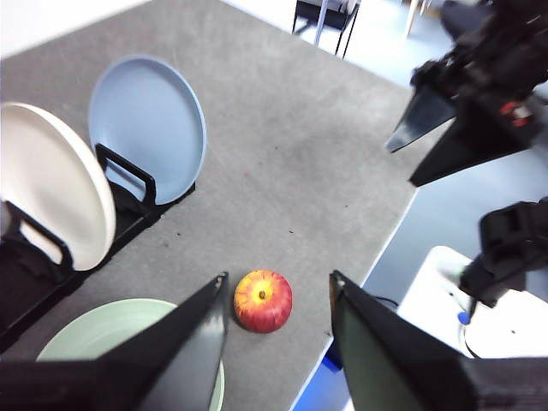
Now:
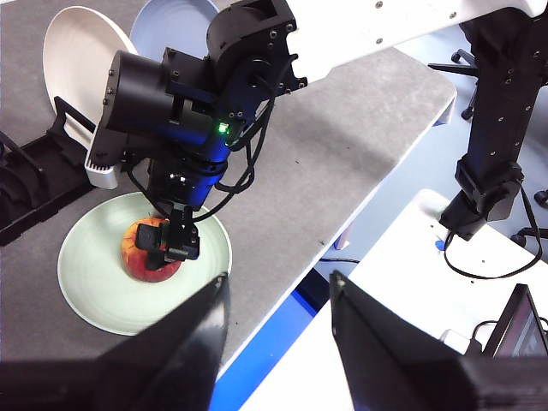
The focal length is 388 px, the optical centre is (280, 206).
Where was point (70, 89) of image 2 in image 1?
[21, 190]
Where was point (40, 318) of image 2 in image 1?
out of view
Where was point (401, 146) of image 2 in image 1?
[403, 197]
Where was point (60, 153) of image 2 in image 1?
[19, 262]
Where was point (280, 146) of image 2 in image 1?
[270, 215]
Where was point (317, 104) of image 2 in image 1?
[307, 157]
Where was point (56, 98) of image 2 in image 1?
[8, 203]
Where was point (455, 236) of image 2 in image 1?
[479, 304]
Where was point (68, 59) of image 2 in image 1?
[16, 156]
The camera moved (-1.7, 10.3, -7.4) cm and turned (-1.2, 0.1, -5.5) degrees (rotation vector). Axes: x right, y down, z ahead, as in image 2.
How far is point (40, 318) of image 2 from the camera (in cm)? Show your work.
In image 1: out of view, so can't triangulate
Depth: about 43.7 cm
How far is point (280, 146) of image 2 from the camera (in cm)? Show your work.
In image 1: (270, 215)
Lens distortion: small
Without the rotation = (270, 215) rotated by (1.2, -0.1, 5.5) degrees = (269, 206)
Disparity in y = 206 - 146 = 60 px
Pixels from centre = 206 - 206 = 0 px
Depth = (focal length * move down - pixels from centre * move ahead) / disparity = (388 * 10.3 - 0 * (-7.4)) / 60 = (3996.4 - 0) / 60 = 3996.4 / 60 = 66.6 cm
